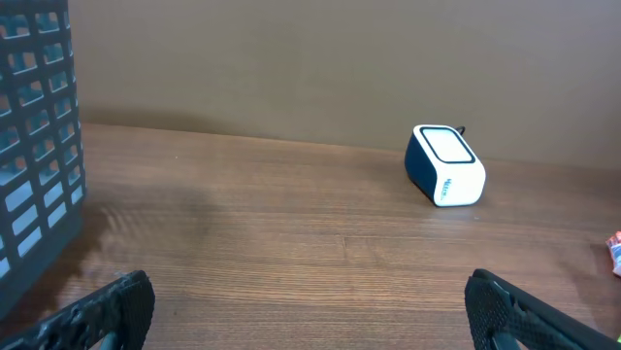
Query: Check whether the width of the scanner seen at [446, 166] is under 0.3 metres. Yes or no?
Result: Yes.
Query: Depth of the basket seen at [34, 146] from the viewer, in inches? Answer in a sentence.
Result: The estimated depth of the basket seen at [34, 146] from the camera is 9.7 inches.
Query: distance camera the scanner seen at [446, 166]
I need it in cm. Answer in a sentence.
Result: The distance between the lens and the scanner seen at [446, 166] is 45.9 centimetres.
